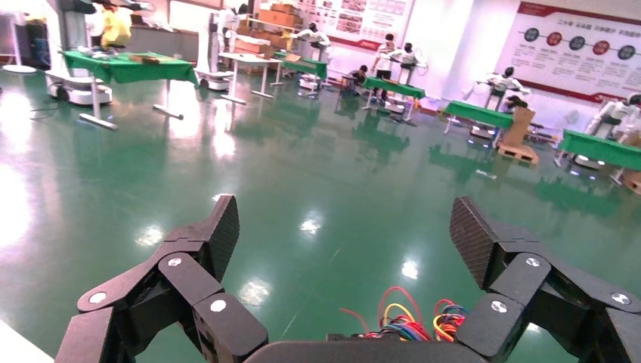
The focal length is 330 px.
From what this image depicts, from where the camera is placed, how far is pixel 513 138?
14.882ft

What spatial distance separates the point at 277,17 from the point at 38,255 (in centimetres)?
578.3

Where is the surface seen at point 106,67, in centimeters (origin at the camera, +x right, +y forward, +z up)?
(-194.3, 293.7, 105.6)

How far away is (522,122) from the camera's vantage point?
4.445 m

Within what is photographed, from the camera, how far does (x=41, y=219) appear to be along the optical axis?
176.1 centimetres

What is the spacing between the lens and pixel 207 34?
4.967 meters

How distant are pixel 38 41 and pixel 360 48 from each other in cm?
484.8

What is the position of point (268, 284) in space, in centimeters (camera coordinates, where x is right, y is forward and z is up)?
(-26.1, 160.1, -48.4)

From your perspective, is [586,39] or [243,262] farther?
[586,39]

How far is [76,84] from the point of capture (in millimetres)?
3198

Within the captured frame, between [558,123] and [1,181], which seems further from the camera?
[558,123]

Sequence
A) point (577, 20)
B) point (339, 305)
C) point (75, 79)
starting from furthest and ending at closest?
point (577, 20) → point (75, 79) → point (339, 305)

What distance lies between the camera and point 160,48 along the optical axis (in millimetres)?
5072

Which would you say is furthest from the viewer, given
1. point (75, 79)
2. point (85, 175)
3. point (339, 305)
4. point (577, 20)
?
point (577, 20)

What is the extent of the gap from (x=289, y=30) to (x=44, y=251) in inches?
228.67

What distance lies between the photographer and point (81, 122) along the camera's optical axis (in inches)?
116.66

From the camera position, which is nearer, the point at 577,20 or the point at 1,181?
the point at 1,181

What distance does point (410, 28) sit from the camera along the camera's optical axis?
5.862 m

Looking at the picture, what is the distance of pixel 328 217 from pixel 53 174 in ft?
6.058

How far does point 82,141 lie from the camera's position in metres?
2.654

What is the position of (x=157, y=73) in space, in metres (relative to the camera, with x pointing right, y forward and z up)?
(-1.688, 3.357, 1.141)

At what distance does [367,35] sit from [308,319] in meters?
6.012

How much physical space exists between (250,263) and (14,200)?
4.690 feet
